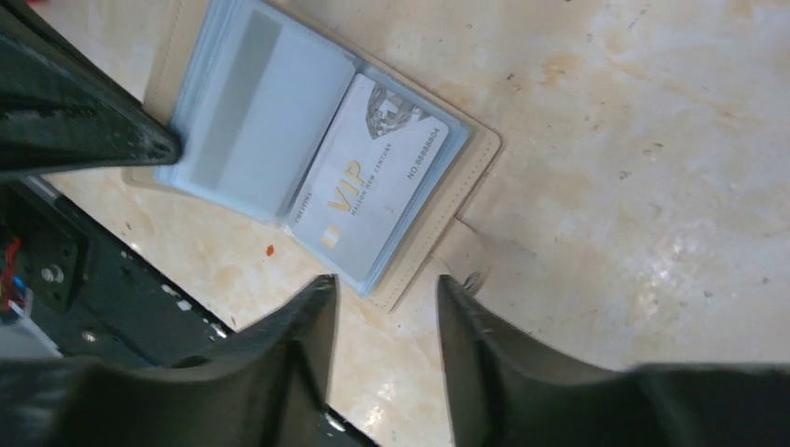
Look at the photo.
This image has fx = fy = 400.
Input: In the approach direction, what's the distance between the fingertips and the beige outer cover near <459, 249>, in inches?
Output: Along the gripper's pointing direction, the beige outer cover near <459, 249> lies ahead of the fingertips by 1.3in.
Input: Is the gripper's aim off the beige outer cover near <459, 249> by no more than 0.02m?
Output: no
